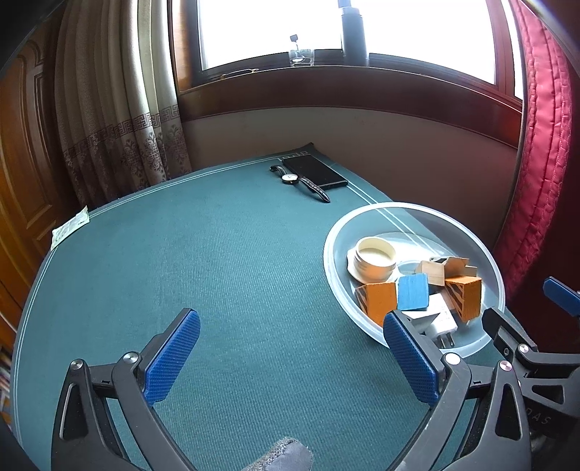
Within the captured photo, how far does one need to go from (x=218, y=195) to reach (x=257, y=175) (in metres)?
0.10

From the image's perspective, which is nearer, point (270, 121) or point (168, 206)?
point (168, 206)

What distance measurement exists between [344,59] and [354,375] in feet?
2.09

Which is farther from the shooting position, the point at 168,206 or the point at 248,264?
the point at 168,206

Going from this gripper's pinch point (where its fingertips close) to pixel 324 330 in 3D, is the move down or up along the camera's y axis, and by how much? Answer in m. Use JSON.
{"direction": "down", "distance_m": 0.045}

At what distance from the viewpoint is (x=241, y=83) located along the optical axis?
48.8 cm

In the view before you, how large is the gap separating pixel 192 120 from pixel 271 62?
320 millimetres

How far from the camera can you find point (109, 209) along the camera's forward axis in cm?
40.9

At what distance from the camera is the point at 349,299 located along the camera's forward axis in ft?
0.58

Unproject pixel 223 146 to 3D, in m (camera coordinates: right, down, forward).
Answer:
(-0.214, -0.317, 0.642)

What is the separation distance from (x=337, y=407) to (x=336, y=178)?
14.72 inches

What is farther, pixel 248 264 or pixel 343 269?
pixel 248 264

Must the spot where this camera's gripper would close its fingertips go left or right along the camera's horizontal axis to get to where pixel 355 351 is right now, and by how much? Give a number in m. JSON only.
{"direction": "right", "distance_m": 0.058}

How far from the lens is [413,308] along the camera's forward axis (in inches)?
6.54

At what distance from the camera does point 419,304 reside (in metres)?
0.17

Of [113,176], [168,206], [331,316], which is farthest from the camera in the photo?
[113,176]

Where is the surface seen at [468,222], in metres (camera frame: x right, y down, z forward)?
(0.533, -0.068, 0.509)

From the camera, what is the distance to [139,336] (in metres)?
0.19

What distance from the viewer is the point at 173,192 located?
0.43m

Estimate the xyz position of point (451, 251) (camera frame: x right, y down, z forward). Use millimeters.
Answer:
(228, 8, 256)

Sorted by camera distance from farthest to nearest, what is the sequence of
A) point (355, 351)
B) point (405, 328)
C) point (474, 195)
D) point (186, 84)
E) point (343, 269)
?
point (186, 84) > point (474, 195) > point (343, 269) > point (355, 351) > point (405, 328)

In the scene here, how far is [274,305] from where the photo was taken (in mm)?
218

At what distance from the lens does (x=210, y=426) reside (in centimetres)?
12.7

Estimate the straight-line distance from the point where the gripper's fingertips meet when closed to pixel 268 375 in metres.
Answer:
0.08

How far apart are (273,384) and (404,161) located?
0.57 meters

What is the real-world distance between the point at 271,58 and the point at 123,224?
593 mm

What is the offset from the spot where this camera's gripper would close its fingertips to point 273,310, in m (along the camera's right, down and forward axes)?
(-0.017, 0.030, 0.084)
